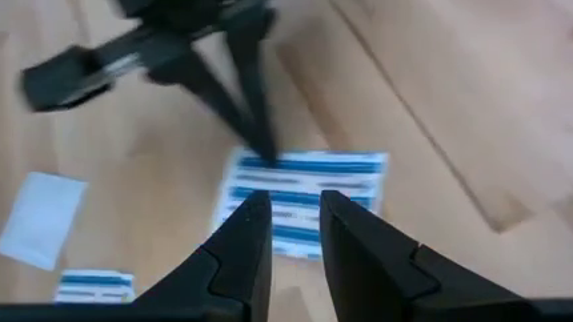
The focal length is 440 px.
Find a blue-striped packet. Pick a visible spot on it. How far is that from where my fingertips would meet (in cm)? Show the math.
Where the fingertips would meet: pixel (305, 215), depth ≈ 10.9 cm
Blue-striped packet: pixel (311, 170), depth ≈ 22.7 cm
Ahead = object depth - fingertip depth = 22.7 - 10.9 = 11.8 cm
Right of the fingertips ≈ 1.5 cm
Down from the fingertips ≈ -0.3 cm
Distance = √(ahead² + right² + down²) = √(11.8² + 1.5² + (-0.3)²) = 11.9 cm
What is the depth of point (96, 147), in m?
0.303
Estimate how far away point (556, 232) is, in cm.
17.2
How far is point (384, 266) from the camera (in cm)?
7.1
